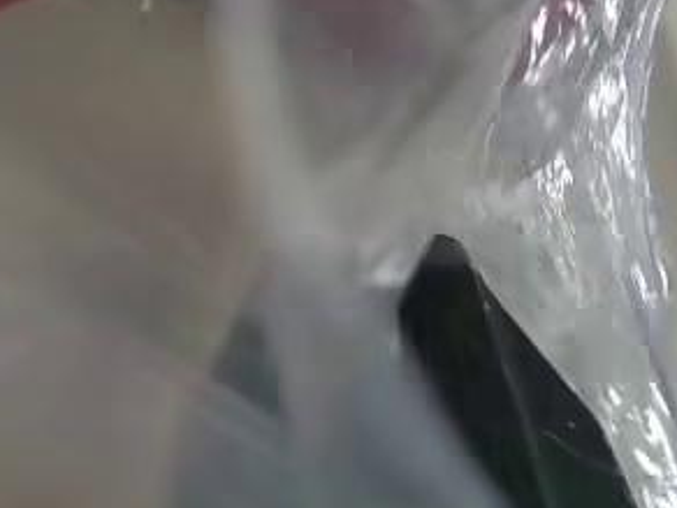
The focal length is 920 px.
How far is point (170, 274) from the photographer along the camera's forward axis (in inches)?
4.50

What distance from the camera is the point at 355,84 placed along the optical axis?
0.144 m

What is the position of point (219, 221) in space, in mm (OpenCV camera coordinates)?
(-15, -4, 116)

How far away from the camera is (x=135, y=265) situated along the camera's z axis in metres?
0.117

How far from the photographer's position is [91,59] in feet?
0.345

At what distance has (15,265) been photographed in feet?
0.440

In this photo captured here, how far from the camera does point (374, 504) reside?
0.346ft

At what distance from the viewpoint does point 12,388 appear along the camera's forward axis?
0.154 m

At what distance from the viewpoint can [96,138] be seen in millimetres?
106

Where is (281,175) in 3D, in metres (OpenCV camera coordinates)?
(-0.008, -0.011, 0.126)

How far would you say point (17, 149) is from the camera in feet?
0.319

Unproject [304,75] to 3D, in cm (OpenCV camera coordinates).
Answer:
(-0.6, -2.9, 14.9)
